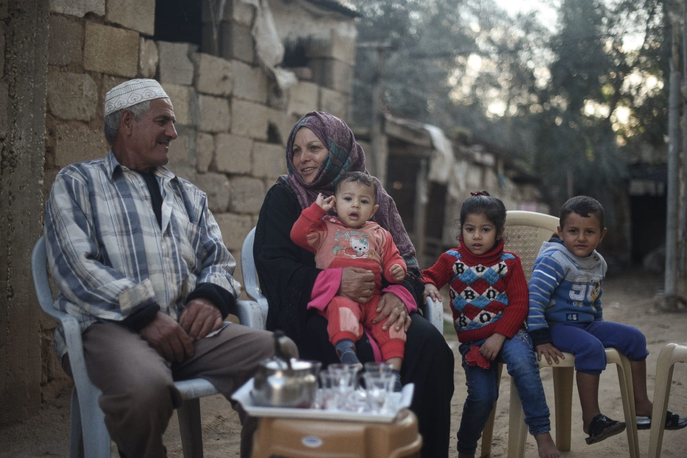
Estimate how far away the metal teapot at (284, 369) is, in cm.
172.3
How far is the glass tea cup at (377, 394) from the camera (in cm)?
179.0
